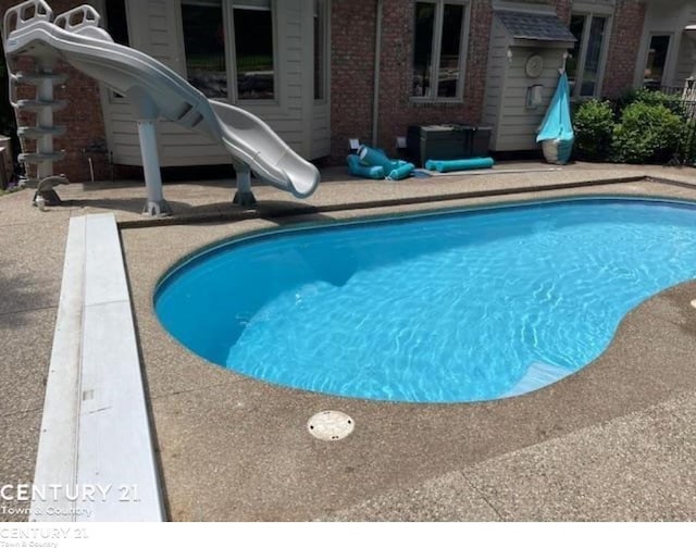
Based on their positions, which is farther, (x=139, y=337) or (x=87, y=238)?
(x=87, y=238)

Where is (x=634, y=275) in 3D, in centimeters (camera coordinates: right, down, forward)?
(356, 2, 628)

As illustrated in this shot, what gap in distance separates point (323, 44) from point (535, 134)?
5.47m

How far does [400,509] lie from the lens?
2127mm

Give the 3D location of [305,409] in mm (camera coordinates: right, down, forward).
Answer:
(-238, 750, 2801)

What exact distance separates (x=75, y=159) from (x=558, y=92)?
1002cm

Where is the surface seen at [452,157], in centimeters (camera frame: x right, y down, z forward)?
(226, -251, 1088)

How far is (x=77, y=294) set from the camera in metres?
4.20

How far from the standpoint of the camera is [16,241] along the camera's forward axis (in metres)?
5.57

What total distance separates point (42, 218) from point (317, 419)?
554 cm

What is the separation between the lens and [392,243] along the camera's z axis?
705 centimetres

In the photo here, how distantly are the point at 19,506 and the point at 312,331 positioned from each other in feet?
9.55

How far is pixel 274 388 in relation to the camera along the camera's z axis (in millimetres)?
2998

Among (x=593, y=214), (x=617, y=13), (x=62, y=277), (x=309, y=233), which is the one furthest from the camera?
(x=617, y=13)

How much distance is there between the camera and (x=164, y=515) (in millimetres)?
2057

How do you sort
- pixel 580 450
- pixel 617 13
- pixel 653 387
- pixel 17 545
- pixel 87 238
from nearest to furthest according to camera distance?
pixel 17 545, pixel 580 450, pixel 653 387, pixel 87 238, pixel 617 13

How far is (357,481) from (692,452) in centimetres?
170

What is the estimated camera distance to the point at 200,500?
7.12 ft

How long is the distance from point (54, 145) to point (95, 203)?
2189mm

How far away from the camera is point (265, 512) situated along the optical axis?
2.12 metres

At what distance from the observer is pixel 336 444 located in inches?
99.2

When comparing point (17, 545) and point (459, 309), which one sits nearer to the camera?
point (17, 545)

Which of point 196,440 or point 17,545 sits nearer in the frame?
point 17,545
